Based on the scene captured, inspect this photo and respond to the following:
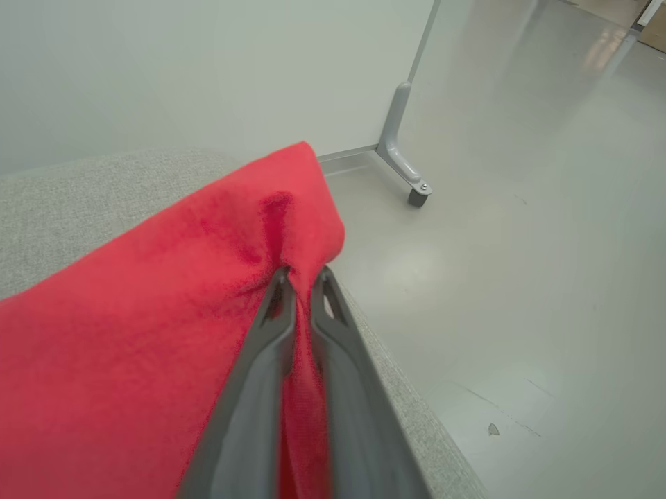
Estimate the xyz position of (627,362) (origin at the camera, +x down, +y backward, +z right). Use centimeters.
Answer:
(20.2, -65.7, 52.3)

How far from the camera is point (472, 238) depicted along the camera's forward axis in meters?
0.809

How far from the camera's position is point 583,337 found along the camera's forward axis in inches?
26.79

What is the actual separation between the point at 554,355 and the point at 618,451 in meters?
0.158

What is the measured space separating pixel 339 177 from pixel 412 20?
1.277ft

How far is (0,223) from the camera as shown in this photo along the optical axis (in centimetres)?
22.2

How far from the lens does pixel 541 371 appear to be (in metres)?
0.613

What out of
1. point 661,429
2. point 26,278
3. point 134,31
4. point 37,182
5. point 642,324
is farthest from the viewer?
point 642,324

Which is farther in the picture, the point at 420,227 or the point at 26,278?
the point at 420,227

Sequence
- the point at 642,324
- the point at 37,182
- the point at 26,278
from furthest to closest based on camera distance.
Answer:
the point at 642,324
the point at 37,182
the point at 26,278

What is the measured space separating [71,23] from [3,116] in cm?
17.6

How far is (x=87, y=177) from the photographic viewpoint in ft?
0.913

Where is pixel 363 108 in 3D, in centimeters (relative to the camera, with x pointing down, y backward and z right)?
(-34.2, -84.1, 7.2)

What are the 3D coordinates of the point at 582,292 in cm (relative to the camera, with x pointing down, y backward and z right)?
(8.7, -75.6, 50.8)

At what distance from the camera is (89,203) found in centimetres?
25.4

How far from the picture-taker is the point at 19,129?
463 mm

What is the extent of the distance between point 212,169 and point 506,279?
2.113 ft

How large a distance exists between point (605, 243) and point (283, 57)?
836mm

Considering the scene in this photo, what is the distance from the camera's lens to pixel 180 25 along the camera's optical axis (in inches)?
19.60

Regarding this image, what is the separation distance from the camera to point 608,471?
0.518m

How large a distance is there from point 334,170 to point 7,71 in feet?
2.375

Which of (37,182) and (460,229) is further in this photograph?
(460,229)

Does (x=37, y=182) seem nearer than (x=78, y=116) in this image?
Yes
